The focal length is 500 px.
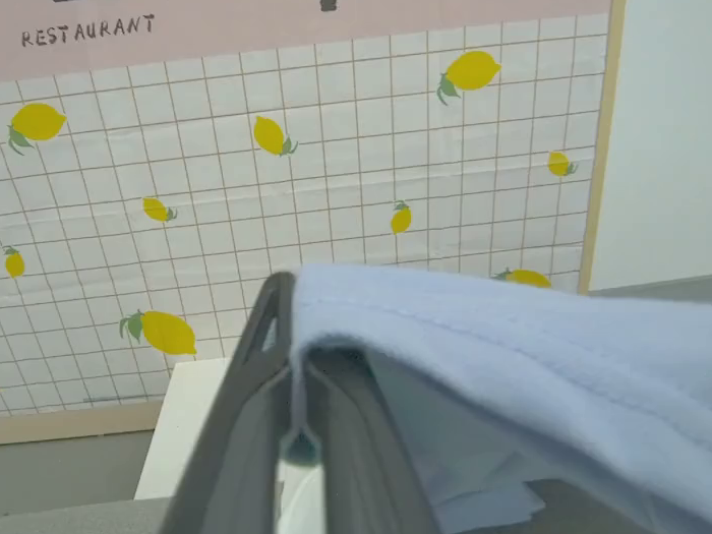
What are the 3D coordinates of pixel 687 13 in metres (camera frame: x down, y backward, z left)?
(-0.411, -0.853, -0.534)

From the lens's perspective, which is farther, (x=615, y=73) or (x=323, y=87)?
(x=615, y=73)

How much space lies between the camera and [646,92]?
2.955 ft

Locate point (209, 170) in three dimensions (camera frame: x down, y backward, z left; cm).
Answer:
(-13.6, -66.5, 20.4)

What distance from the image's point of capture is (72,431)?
0.817m

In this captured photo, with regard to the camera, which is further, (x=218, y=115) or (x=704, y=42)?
(x=704, y=42)

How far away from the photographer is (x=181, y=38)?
0.589 metres

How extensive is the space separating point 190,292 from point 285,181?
228 mm

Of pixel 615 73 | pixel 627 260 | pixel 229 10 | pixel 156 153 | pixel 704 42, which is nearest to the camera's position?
pixel 229 10

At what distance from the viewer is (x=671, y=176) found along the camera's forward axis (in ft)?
3.217

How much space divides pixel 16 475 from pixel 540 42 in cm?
104.2

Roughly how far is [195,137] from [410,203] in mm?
320

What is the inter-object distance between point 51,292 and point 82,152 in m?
0.232

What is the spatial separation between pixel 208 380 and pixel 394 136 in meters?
0.457

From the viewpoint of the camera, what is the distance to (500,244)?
79.2 centimetres

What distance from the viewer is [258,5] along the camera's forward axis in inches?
23.32

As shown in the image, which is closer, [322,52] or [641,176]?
[322,52]

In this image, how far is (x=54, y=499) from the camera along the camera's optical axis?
2.368ft

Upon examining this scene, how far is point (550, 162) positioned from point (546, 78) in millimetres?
117

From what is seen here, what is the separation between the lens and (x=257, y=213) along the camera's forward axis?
27.70 inches

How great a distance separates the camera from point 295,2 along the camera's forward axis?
23.62 inches

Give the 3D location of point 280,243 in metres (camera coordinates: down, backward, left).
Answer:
(-0.036, -0.730, 0.113)

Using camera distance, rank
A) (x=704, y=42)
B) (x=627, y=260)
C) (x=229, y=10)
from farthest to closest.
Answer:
(x=627, y=260), (x=704, y=42), (x=229, y=10)
